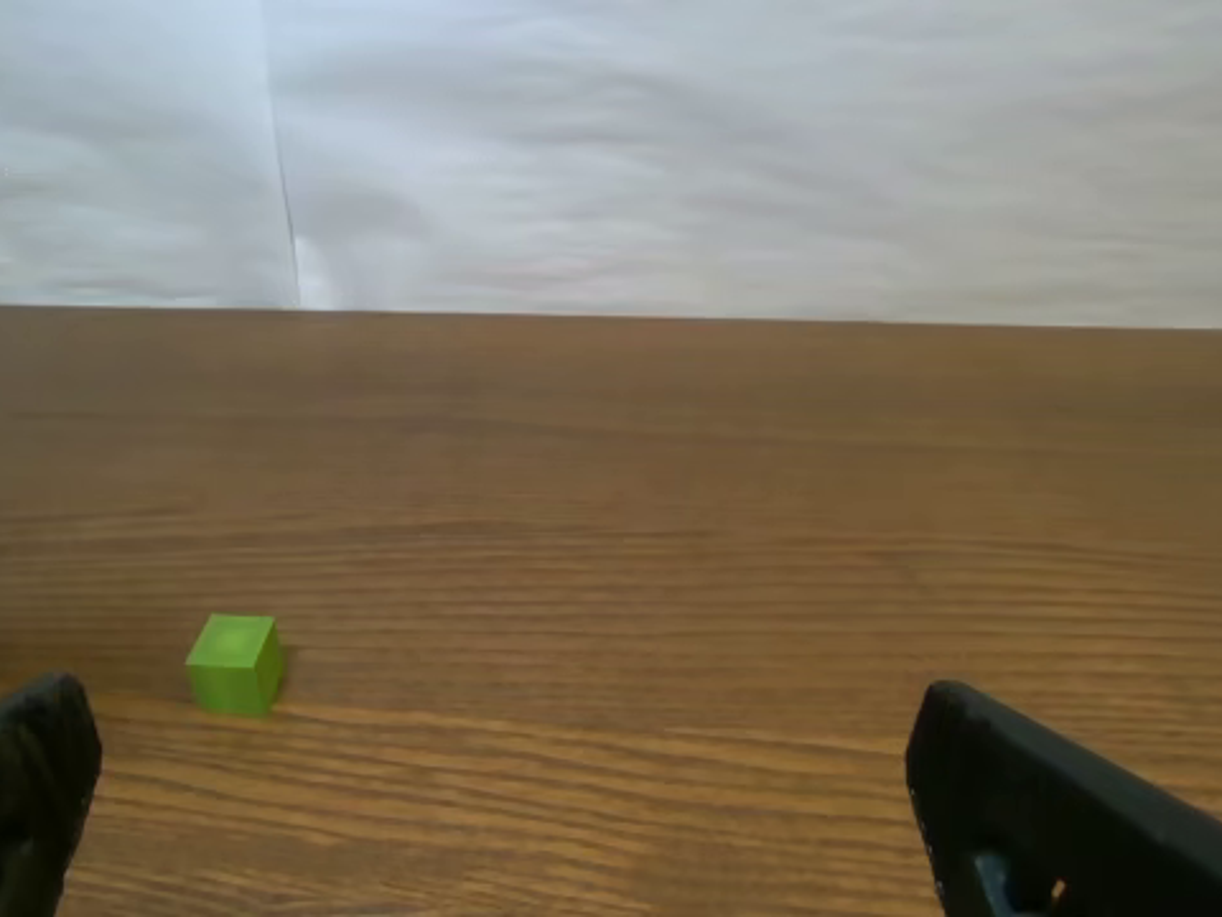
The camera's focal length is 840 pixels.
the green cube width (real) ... 0.036 metres.
